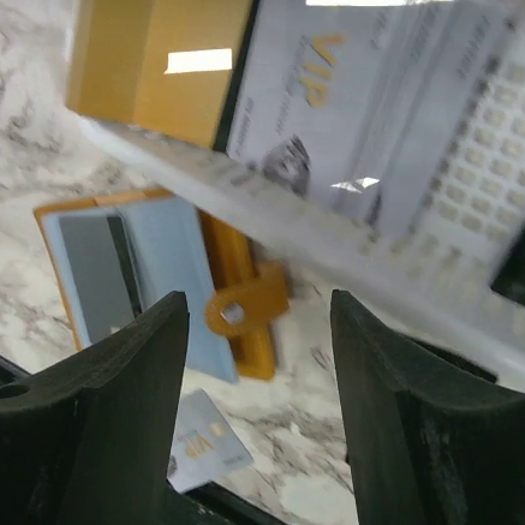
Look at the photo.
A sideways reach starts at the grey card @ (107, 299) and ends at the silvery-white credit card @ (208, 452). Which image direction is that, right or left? right
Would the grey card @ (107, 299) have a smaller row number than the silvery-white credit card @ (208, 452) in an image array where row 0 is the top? yes
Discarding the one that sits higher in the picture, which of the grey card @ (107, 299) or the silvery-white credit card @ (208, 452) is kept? the silvery-white credit card
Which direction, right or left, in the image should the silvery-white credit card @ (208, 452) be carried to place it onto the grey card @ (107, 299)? left
